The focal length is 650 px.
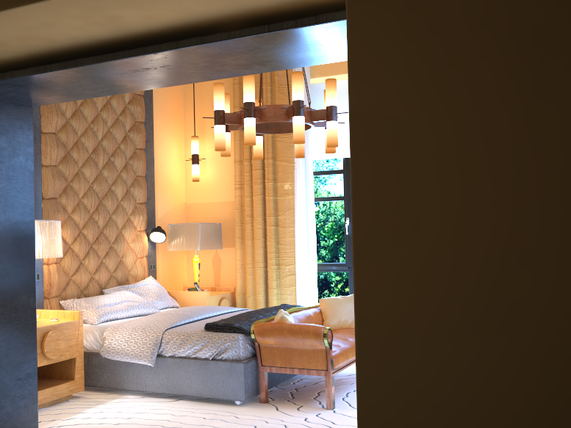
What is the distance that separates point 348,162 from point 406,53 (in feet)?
17.6

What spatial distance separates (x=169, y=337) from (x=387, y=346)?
134 inches

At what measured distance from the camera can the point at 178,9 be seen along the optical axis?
2683mm

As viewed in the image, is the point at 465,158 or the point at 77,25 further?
the point at 77,25

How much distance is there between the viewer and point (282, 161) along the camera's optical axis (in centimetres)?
720

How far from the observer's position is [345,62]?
280 inches

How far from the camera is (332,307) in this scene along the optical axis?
593 cm

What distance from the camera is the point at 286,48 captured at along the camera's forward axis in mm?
2977

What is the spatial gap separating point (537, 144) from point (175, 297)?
5.75m

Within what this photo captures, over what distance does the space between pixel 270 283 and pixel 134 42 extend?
4.38 meters

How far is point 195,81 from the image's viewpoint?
3523 millimetres

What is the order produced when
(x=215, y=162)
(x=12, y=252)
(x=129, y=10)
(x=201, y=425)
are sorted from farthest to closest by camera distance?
(x=215, y=162), (x=201, y=425), (x=12, y=252), (x=129, y=10)

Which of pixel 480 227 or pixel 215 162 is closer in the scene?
pixel 480 227

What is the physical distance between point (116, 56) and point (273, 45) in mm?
761

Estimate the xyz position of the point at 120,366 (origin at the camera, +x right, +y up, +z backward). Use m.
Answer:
(-1.33, -1.23, -5.20)

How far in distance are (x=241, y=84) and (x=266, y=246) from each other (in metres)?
1.87

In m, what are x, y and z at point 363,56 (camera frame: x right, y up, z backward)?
(0.24, 0.48, -1.99)

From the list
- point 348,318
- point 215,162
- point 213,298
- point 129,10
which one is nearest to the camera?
point 129,10

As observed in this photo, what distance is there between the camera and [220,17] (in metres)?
2.80

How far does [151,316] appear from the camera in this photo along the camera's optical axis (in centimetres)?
557

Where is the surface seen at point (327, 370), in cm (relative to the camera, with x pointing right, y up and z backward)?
(30, -112, -467)

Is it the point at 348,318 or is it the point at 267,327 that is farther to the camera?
the point at 348,318

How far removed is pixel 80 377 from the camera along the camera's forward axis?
5.12 meters
